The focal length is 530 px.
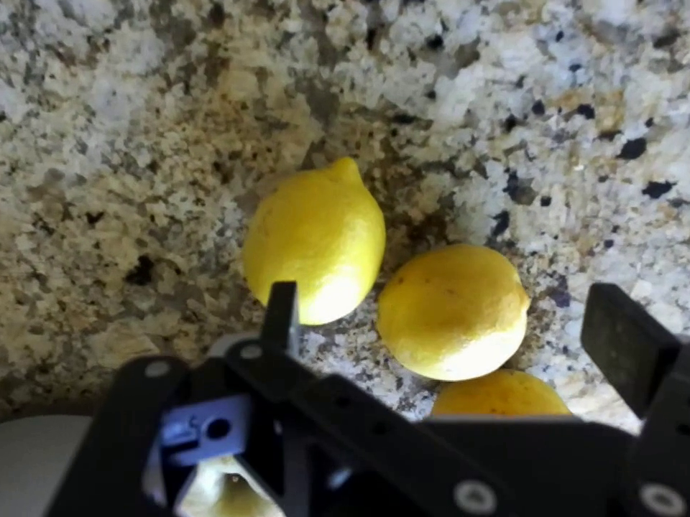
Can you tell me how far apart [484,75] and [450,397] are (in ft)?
0.474

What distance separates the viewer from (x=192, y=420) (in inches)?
4.36

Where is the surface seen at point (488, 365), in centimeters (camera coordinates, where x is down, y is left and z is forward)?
(4.3, -5.7, 21.0)

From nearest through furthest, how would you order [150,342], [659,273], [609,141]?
[609,141] < [659,273] < [150,342]

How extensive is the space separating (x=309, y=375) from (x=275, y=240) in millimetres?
102

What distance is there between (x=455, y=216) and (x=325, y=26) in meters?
0.099

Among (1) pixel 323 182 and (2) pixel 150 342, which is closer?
(1) pixel 323 182

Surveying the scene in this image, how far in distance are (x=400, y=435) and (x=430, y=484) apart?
12 millimetres

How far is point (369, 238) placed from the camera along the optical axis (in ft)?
0.671

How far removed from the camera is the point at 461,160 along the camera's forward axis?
231mm

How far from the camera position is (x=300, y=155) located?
0.774 feet

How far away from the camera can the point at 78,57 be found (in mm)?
227

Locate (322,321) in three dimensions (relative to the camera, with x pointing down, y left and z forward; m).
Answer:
(0.025, 0.009, 0.213)

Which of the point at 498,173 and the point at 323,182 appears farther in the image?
the point at 498,173

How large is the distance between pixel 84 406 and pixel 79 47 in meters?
0.194

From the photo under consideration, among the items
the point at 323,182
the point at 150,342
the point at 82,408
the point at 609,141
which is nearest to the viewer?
the point at 323,182

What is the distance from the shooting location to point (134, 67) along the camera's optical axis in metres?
0.227

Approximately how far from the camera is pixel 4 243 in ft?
0.867

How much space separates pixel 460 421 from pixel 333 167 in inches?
5.31

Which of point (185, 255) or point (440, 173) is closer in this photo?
point (440, 173)

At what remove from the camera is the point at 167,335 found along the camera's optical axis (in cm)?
27.7

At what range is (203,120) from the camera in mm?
233

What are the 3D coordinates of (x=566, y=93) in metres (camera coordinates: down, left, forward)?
(-0.068, -0.091, 0.218)
